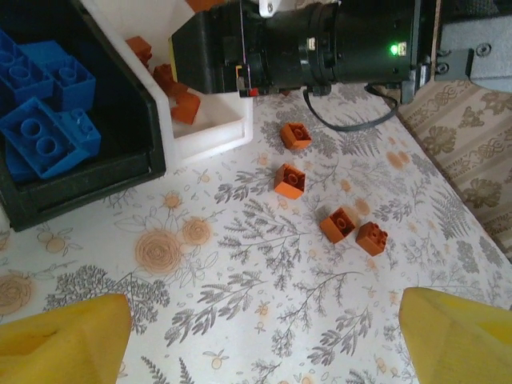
[request] Lowering the maximum range of a depth filter until one of the brown lego at (290, 180) or the blue lego at (34, 130) is dropped, which goes first?
[reply] the brown lego
[request] To list the blue lego at (34, 130) ahead of the brown lego at (290, 180) when naming things across the image from one edge to the other, which edge, left or right, do you begin at?
[reply] left
[request] Which side border of the image, left or right, has less space between it and the black container at (123, 114)?
[reply] left
